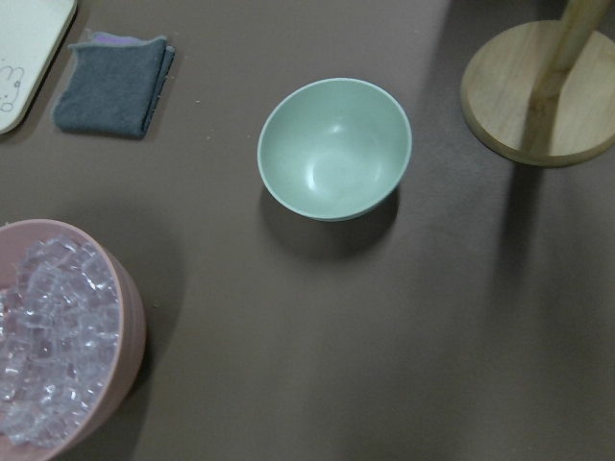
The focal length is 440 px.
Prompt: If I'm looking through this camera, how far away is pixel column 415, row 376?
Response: 36.7 centimeters

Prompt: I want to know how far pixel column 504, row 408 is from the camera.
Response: 34.8 centimeters

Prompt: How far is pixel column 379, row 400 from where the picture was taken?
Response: 36.8 centimeters

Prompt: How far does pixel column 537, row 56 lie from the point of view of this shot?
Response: 41.8 centimeters

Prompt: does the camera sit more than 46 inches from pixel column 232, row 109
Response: Nope

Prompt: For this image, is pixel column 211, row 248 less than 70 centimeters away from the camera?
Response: Yep

